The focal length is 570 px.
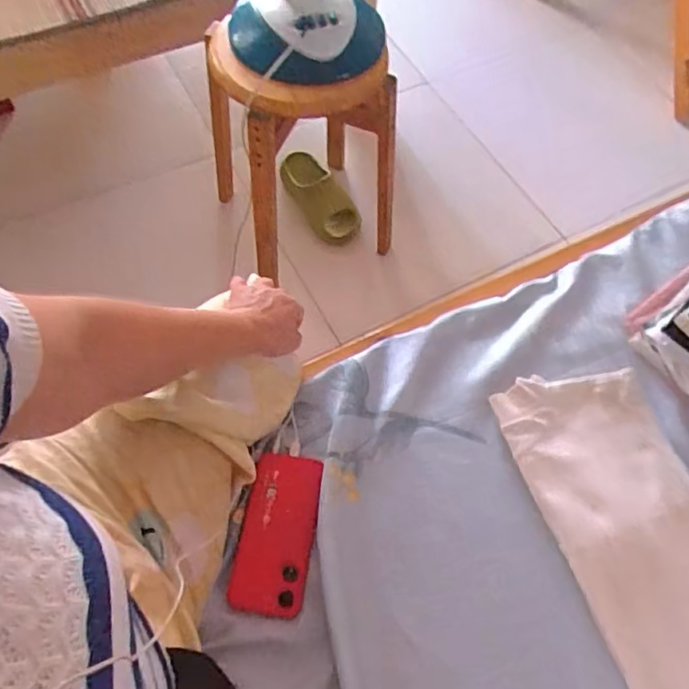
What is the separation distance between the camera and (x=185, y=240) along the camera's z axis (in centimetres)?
146.6

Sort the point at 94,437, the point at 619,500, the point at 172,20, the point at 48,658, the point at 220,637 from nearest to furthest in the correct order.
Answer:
the point at 48,658, the point at 94,437, the point at 220,637, the point at 619,500, the point at 172,20

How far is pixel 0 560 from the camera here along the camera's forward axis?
0.256m

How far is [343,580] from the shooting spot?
618 mm

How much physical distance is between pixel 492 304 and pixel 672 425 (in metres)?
0.287

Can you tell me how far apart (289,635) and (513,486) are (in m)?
0.303

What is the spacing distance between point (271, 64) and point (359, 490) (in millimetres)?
680

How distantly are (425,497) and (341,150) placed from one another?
0.962m

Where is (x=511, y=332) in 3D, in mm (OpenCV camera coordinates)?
(228, -16, 762)

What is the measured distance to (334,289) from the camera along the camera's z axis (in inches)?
72.72

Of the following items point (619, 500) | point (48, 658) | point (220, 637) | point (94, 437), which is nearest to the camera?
point (48, 658)

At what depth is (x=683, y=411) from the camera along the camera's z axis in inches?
28.40

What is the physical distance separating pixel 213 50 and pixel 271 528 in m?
0.797

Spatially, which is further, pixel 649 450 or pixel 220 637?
pixel 649 450

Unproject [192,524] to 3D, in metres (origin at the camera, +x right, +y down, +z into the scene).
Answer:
(-0.150, 0.178, 0.569)

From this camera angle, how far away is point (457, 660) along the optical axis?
0.604 m

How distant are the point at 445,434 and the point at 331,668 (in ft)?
0.931

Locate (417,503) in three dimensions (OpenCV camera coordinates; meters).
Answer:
(0.086, 0.186, 0.659)

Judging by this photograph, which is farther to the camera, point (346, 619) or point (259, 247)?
point (259, 247)

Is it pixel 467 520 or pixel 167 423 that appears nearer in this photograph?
pixel 167 423

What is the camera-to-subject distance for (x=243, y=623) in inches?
23.30

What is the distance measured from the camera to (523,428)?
0.677 m

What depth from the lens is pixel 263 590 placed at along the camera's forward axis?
1.979ft
